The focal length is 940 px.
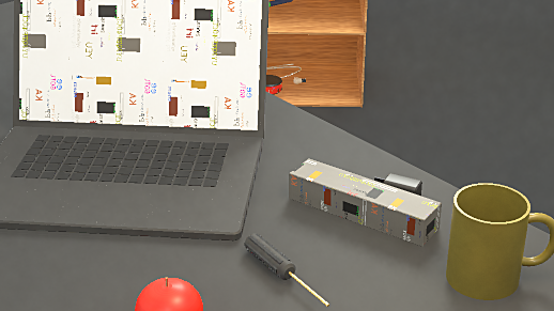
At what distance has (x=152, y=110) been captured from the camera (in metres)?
1.306

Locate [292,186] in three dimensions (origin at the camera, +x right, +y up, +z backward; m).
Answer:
(0.019, -0.039, -1.167)

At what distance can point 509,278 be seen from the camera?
99.4cm

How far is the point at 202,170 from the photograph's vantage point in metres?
1.218

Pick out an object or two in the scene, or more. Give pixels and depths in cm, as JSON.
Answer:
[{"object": "screwdriver", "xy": [274, 260], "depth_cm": 103.5}, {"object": "box", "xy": [365, 201], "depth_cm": 110.9}, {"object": "mug", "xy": [492, 246], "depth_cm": 96.6}]

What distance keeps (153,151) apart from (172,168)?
2.13 inches

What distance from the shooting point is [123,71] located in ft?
4.280

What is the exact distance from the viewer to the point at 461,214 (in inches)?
38.25

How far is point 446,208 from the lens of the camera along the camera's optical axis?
115.7cm

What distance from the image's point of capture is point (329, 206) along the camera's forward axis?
3.757 ft

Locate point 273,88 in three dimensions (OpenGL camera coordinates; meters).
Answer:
(-0.012, 0.213, -2.982)

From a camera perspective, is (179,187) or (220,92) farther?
(220,92)

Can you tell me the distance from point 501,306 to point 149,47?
0.600m

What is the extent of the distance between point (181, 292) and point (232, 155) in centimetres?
35.8

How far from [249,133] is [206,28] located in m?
0.154

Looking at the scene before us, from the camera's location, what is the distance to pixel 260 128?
4.246 feet
